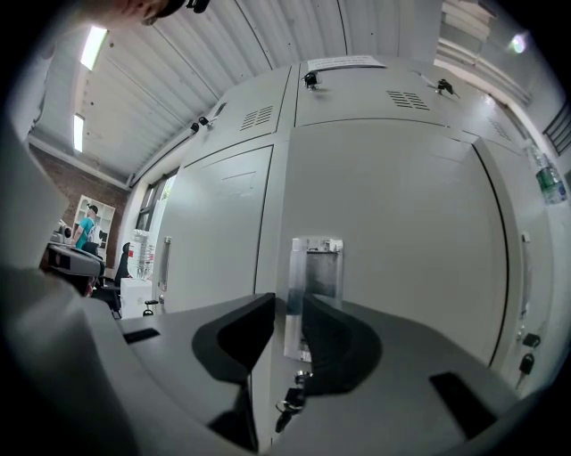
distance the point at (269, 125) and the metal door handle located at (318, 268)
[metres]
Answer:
0.241
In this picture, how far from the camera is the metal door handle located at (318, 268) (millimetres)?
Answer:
123
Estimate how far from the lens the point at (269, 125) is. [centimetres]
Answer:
20.1
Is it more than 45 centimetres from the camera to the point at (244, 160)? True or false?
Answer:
false
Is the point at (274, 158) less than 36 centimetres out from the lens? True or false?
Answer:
true
